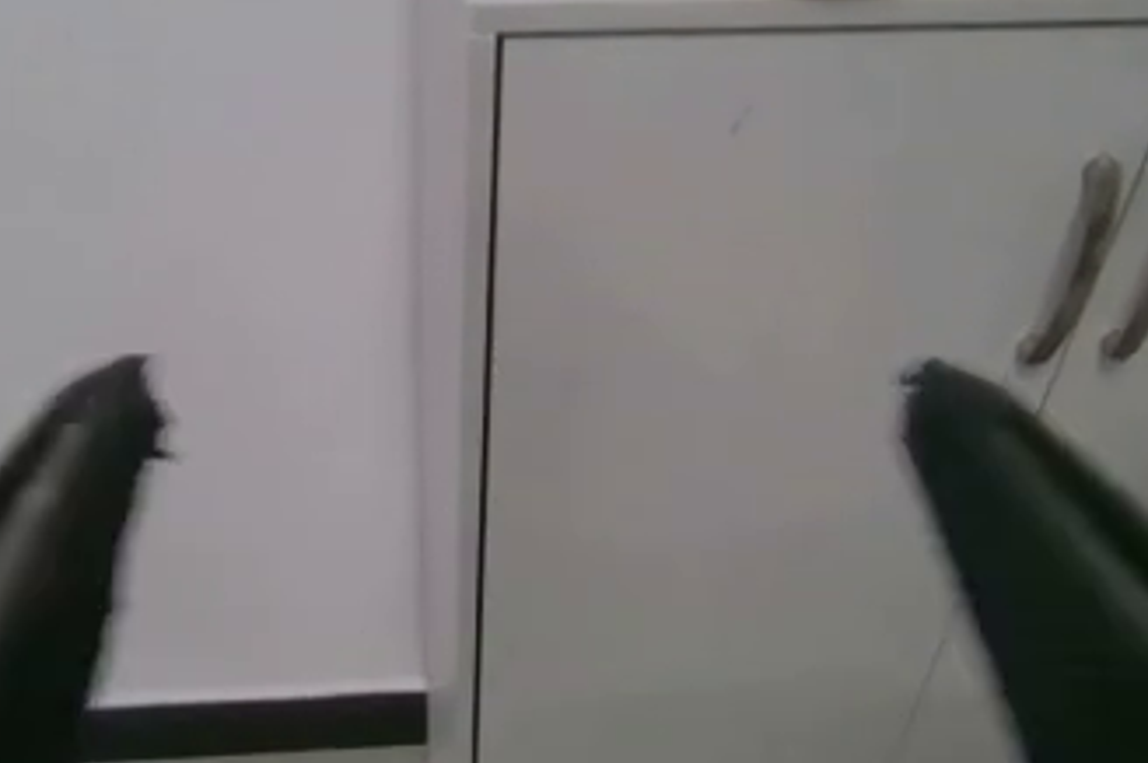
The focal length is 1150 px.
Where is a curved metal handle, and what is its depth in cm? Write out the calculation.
Location: (1104, 176)
Edges: (1037, 367), (1114, 160)
Size in pixels = √((1114 - 1037)² + (367 - 160)²) = 221 px
Actual size ≈ 8.2 cm
Distance from the camera = focal length × actual size / size in pixels = 1150 × 8.2 / 221 = 42.7 cm
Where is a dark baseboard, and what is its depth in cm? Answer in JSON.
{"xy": [162, 733], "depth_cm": 90.7}
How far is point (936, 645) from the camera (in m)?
0.558
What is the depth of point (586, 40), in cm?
34.1
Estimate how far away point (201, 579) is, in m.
0.823
